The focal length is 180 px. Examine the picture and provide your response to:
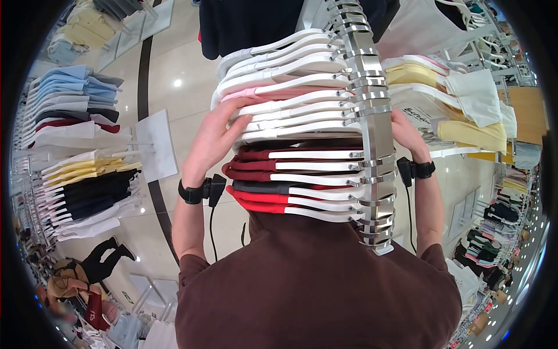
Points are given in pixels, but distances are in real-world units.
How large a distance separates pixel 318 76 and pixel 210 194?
0.980 feet

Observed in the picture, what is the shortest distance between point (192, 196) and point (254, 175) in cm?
13.0

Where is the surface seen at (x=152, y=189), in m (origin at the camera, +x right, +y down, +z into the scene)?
(-1.220, 0.115, 1.351)

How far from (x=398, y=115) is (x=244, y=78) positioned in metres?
0.325

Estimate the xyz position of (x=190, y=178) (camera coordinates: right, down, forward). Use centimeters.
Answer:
(-16.8, 0.3, 29.8)

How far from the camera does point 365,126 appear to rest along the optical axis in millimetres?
169

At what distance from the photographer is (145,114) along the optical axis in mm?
1179

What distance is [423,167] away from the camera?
12.08 inches

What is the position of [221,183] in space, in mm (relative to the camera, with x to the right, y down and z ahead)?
(-122, 13, 344)

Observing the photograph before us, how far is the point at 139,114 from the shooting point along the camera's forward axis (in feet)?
3.895

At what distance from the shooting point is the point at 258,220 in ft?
1.683

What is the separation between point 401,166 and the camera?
0.351 metres

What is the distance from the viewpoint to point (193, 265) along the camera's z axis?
29.5 centimetres

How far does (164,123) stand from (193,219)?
1296 millimetres

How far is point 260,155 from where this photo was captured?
348 mm

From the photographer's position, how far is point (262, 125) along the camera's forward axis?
1.056 ft

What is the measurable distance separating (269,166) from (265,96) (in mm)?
148
